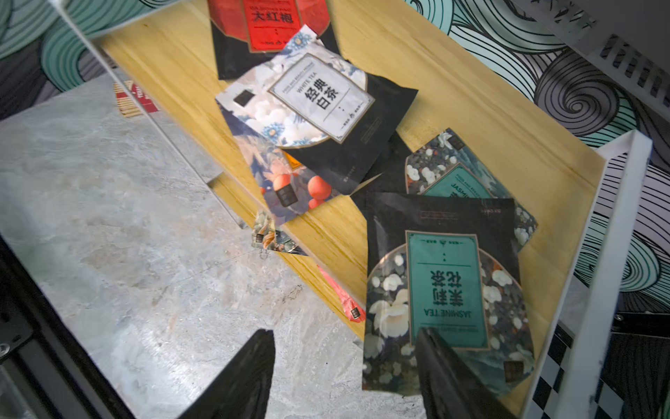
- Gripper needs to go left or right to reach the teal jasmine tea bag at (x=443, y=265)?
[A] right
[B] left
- A
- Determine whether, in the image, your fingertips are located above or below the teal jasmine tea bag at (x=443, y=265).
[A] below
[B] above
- A
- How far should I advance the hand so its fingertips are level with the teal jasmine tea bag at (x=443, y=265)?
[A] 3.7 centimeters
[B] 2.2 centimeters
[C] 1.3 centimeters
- A
